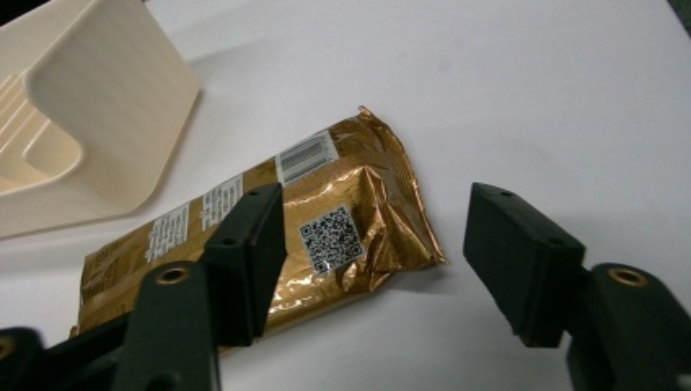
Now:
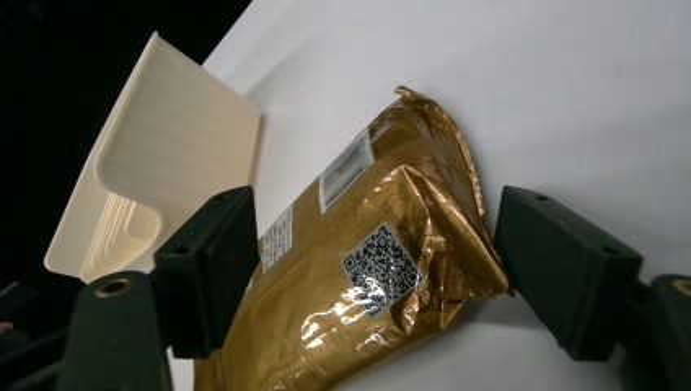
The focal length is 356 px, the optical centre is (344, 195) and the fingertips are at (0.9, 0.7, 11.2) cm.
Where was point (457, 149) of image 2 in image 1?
[402, 164]
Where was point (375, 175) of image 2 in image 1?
[340, 167]
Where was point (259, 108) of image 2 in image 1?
[199, 82]
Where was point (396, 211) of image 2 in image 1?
[355, 198]
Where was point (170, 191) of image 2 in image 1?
[98, 128]
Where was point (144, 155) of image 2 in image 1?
[79, 82]
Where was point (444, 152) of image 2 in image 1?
[393, 164]
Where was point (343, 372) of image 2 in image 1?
[281, 318]
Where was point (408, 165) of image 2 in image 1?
[370, 167]
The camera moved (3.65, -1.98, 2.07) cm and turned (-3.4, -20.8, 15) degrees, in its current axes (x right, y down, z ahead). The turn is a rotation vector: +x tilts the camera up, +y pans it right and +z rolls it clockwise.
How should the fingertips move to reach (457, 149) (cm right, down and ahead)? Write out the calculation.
In image 1: (402, 164)
Lens distortion: small
Corrected for the turn = (402, 164) rotated by (3.4, 20.8, -15) degrees = (534, 102)
Shift in x = 534 - 457 = 77 px
Pixels from centre = 534 - 344 = 190 px
Depth = (focal length × move right - pixels from centre × move ahead) / shift = (356 × 3.65 - 190 × 2.07) / 77 = (1299.4 - 393.3) / 77 = 906.1 / 77 = 11.8 cm
Right of the camera = (x - centre x) × depth / focal length = (457 - 344) × 11.8 / 356 = 3.7 cm
Down from the camera = (y - centre y) × depth / focal length = (149 - 195) × 11.8 / 356 = -1.5 cm
From the fingertips = (right, down, depth) - fingertips = (3.7, -1.5, 11.8) - (0.9, 0.7, 11.2) = (2.8, -2.2, 0.6) cm
If I closed now, would that point be between the fingertips? no
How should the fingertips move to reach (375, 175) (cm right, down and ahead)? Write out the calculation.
In image 1: (340, 167)
Lens distortion: small
Corrected for the turn = (340, 167) rotated by (3.4, 20.8, -15) degrees = (463, 128)
Shift in x = 463 - 375 = 88 px
Pixels from centre = 463 - 344 = 119 px
Depth = (focal length × move right - pixels from centre × move ahead) / shift = (356 × 3.65 - 119 × 2.07) / 88 = (1299.4 - 246.33) / 88 = 1053.07 / 88 = 12.0 cm
Right of the camera = (x - centre x) × depth / focal length = (375 - 344) × 12.0 / 356 = 1.0 cm
Down from the camera = (y - centre y) × depth / focal length = (175 - 195) × 12.0 / 356 = -0.7 cm
From the fingertips = (right, down, depth) - fingertips = (1.0, -0.7, 12.0) - (0.9, 0.7, 11.2) = (0.1, -1.4, 0.8) cm
If I closed now, would that point be between the fingertips? maybe
